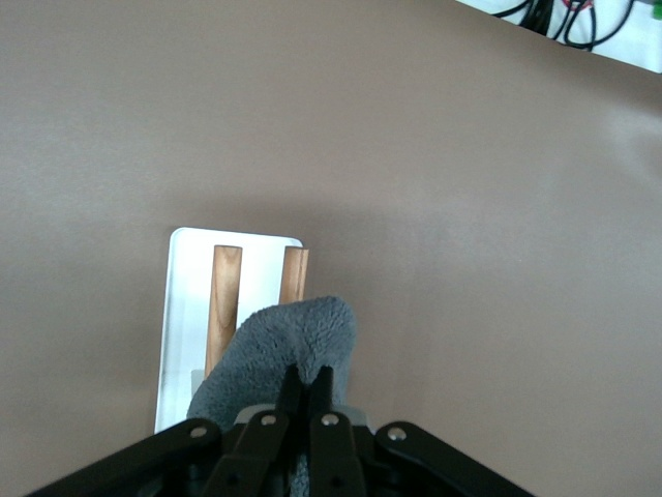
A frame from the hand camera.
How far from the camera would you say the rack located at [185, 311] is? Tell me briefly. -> 323 millimetres.
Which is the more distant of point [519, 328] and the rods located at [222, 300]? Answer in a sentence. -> Point [519, 328] is the farther one.
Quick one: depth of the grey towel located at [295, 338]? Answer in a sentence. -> It's 156 millimetres away.
